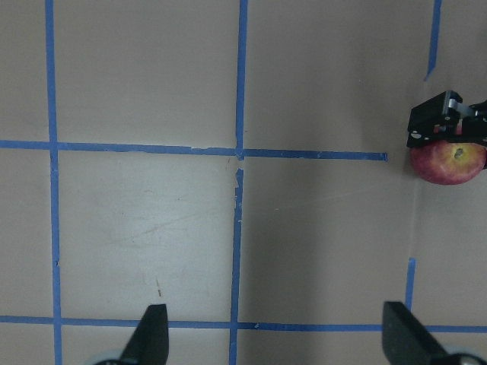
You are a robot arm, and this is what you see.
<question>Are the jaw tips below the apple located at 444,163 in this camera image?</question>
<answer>Yes.</answer>
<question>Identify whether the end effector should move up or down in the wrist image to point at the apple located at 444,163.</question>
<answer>Up.</answer>
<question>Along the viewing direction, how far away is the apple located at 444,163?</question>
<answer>Approximately 15.9 inches.</answer>
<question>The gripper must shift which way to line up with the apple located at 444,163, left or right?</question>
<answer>Right.</answer>
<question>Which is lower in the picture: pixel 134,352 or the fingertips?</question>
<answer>Pixel 134,352.</answer>
